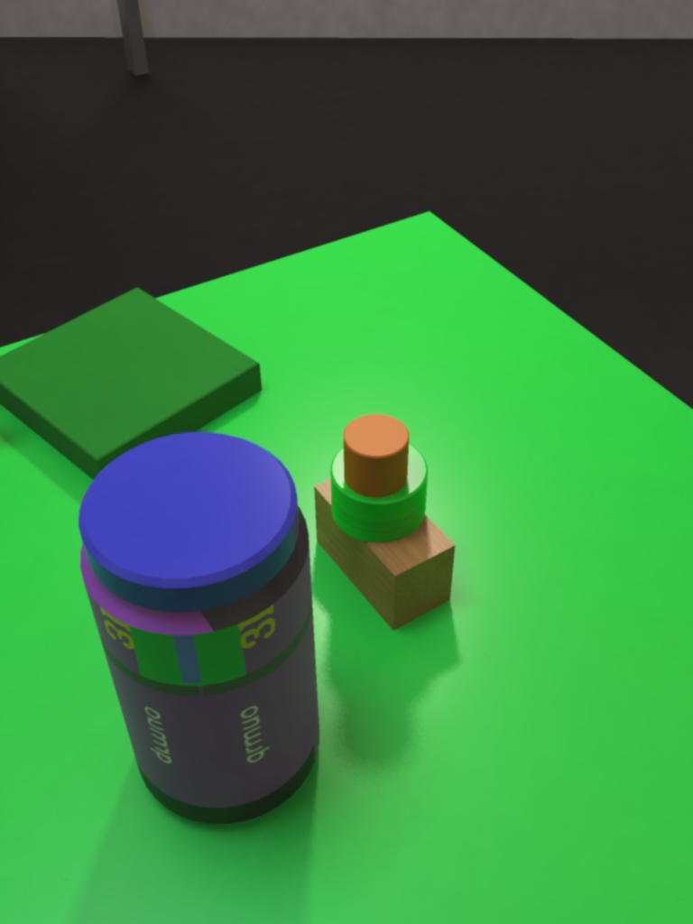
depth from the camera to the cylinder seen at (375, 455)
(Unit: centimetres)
40.5 centimetres.
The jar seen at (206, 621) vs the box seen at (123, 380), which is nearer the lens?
The jar.
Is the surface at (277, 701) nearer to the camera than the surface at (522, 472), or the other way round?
The surface at (277, 701).
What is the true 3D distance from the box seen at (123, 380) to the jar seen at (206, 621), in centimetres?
28.2 centimetres.
